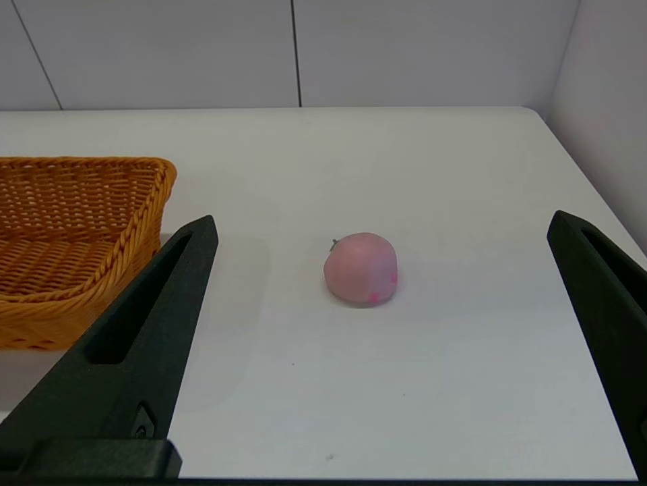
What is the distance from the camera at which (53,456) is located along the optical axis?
6.1 centimetres

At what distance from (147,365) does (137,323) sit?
1.3 cm

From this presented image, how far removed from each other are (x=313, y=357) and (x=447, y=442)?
0.362 ft

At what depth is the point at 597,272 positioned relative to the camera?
3.70 inches

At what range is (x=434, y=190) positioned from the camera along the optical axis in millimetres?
489

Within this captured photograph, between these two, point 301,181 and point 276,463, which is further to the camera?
point 301,181

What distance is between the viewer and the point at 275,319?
0.358 meters

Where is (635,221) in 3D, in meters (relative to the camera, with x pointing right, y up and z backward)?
(0.337, 0.023, -0.453)

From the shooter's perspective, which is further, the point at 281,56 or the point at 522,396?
the point at 281,56

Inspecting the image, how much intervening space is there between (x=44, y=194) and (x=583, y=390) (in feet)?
1.617

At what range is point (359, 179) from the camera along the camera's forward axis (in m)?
0.520

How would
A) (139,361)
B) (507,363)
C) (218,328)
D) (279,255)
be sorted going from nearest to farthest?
(139,361) < (507,363) < (218,328) < (279,255)

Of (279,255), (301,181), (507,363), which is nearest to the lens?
(507,363)

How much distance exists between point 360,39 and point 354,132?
134mm

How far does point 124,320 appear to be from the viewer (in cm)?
8.8

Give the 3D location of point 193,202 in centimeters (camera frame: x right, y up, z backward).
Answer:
(-14.7, 4.6, -50.3)

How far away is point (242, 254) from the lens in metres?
0.425

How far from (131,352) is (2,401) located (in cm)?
32.1

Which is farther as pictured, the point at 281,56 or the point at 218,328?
the point at 281,56

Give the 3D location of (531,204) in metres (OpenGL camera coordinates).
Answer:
(0.224, 0.042, -0.459)

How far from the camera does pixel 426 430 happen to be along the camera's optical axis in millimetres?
277

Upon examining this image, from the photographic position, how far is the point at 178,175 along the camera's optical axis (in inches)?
21.75

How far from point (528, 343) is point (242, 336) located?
0.219 metres
